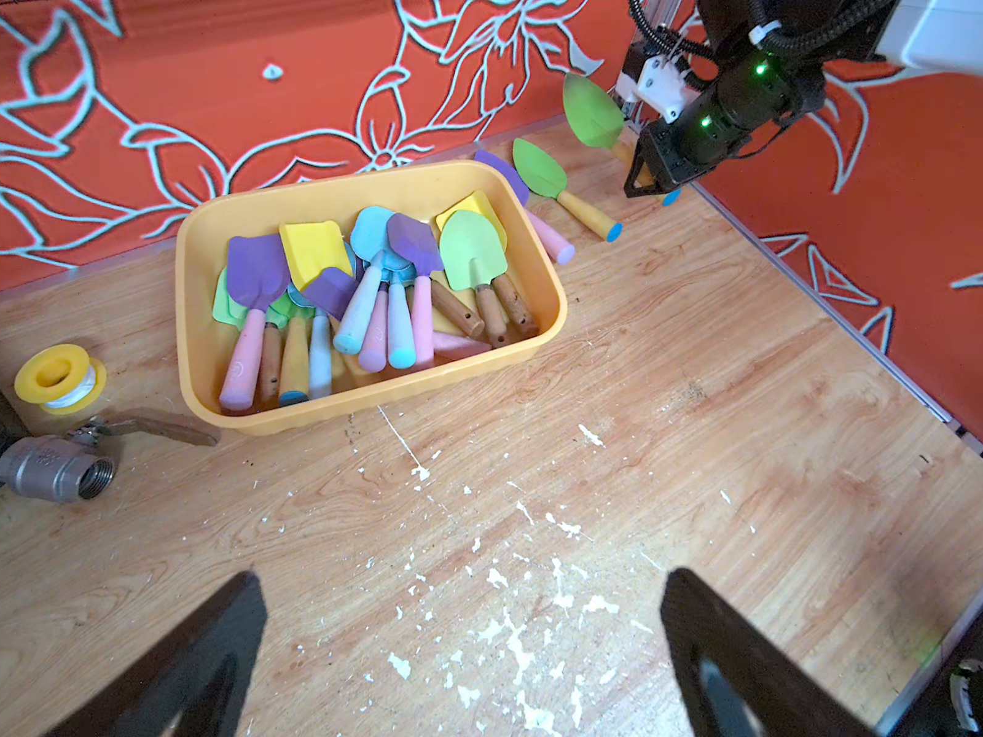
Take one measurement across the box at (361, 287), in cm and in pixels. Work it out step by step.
Physical size: about 35.8 cm
Opposite edges: (177, 332), (541, 244)
Apparent size = sqrt((541 - 177)^2 + (332 - 244)^2) = 374 px
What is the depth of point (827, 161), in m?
0.547
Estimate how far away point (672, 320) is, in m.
0.504
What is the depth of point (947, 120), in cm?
44.3
